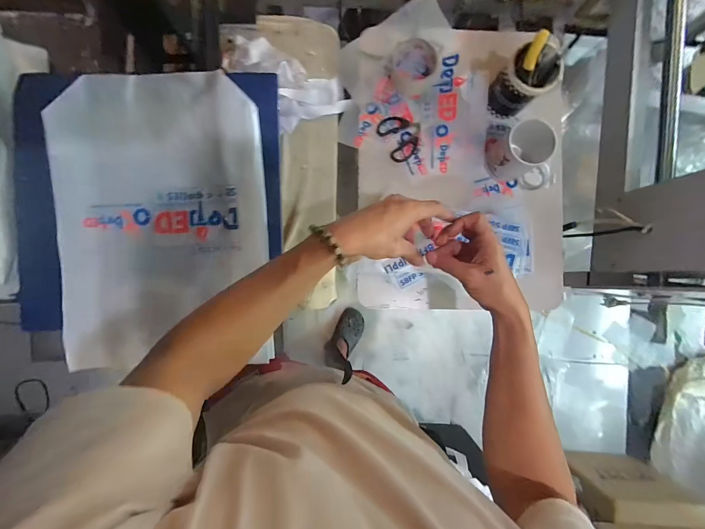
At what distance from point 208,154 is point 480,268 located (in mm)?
402

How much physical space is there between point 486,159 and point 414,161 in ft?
0.450

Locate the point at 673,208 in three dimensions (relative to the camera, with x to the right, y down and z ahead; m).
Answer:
(0.531, -0.093, 0.519)

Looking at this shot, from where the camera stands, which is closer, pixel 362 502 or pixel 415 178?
pixel 362 502

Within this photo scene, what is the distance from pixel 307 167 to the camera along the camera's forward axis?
591 millimetres

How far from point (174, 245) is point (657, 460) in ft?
6.697

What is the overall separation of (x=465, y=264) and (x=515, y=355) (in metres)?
0.122

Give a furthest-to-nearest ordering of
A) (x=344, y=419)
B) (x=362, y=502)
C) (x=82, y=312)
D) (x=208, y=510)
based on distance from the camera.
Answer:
(x=82, y=312)
(x=344, y=419)
(x=362, y=502)
(x=208, y=510)

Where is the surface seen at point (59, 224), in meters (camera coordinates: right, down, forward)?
(-0.406, -0.055, 0.436)

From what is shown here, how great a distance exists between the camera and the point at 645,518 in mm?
1113

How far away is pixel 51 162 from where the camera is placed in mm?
431

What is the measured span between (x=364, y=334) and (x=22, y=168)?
108.7 cm

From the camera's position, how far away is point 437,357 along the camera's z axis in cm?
130.5

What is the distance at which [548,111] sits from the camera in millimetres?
618

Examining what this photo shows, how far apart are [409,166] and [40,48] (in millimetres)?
672

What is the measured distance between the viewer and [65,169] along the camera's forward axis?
43.5 centimetres

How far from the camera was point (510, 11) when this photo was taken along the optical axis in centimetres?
64.2

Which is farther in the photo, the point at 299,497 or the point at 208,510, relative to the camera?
the point at 299,497

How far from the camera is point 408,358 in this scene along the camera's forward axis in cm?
131.9

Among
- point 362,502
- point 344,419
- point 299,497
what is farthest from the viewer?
point 344,419

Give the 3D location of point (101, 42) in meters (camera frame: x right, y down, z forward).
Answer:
(-0.472, -0.417, 0.591)

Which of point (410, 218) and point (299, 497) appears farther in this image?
point (410, 218)

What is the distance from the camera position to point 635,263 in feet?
1.987
